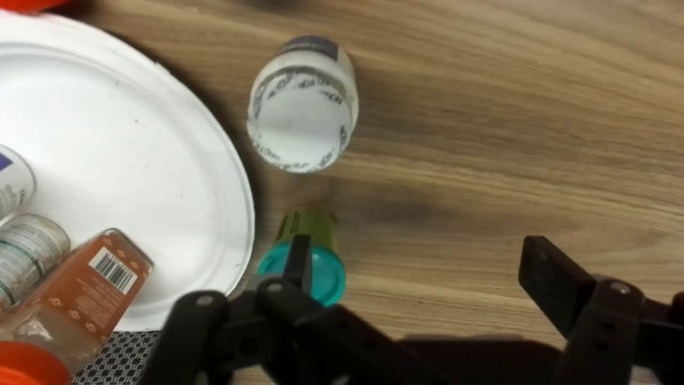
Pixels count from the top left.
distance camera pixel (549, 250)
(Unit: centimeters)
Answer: 14.1 cm.
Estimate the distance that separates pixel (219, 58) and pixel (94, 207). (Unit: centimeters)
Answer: 13.7 cm.
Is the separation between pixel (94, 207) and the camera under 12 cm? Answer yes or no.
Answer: No.
